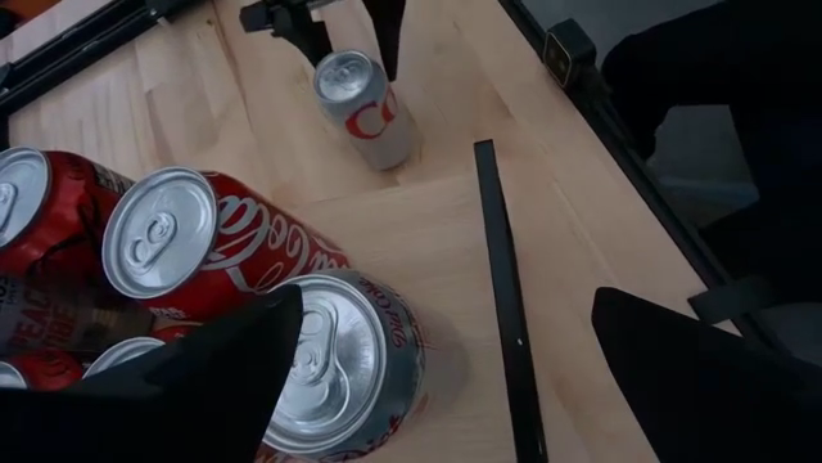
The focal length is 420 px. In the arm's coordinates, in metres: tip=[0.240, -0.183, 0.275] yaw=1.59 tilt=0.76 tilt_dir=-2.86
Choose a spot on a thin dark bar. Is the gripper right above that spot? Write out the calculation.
Thin dark bar: at (518, 362)
Spot straight below the gripper: (490, 357)
Offset right in the image ≈ 0.015 m
Offset up in the image ≈ -0.006 m
Image right, in the arm's axes = (cos(yaw), sin(yaw)) = (cos(1.59), sin(1.59)) = (-0.019, 1.000)
Image up, in the arm's axes = (-sin(yaw), cos(yaw)) = (-1.000, -0.019)
Move = offset right · image right + offset up · image up = 0.015 · (-0.019, 1.000) + (-0.006) · (-1.000, -0.019) = (0.006, 0.015) m
Goal = tip + move = (0.240, -0.183) + (0.006, 0.015) = (0.246, -0.168) m
Distance to move = √(0.006² + 0.015²) = 0.016 m
Lined up (within 0.02 m)? 0.016 < 0.02, so yes
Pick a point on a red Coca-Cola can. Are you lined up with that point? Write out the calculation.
Red Coca-Cola can: at (203, 245)
Spot straight below the gripper: (490, 357)
Offset right in the image ≈ -0.093 m
Offset up in the image ≈ 0.030 m
Image right, in the arm's axes = (cos(yaw), sin(yaw)) = (cos(1.59), sin(1.59)) = (-0.019, 1.000)
Image up, in the arm's axes = (-sin(yaw), cos(yaw)) = (-1.000, -0.019)
Move = offset right · image right + offset up · image up = -0.093 · (-0.019, 1.000) + 0.030 · (-1.000, -0.019) = (-0.028, -0.094) m
Goal = tip + move = (0.240, -0.183) + (-0.028, -0.094) = (0.212, -0.277) m
Distance to move = √((-0.028)² + (-0.094)²) = 0.098 m
Lined up (within 0.02 m)? 0.098 ≥ 0.02, so no
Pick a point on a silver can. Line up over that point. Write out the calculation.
Silver can: at (361, 104)
Spot straight below the gripper: (490, 357)
Offset right in the image ≈ -0.083 m
Offset up in the image ≈ 0.181 m
Image right, in the arm's axes = (cos(yaw), sin(yaw)) = (cos(1.59), sin(1.59)) = (-0.019, 1.000)
Image up, in the arm's axes = (-sin(yaw), cos(yaw)) = (-1.000, -0.019)
Move = offset right · image right + offset up · image up = -0.083 · (-0.019, 1.000) + 0.181 · (-1.000, -0.019) = (-0.179, -0.086) m
Goal = tip + move = (0.240, -0.183) + (-0.179, -0.086) = (0.061, -0.269) m
Distance to move = √((-0.179)² + (-0.086)²) = 0.199 m
Lined up to begin with (within 0.02 m)? 0.199 ≥ 0.02, so no
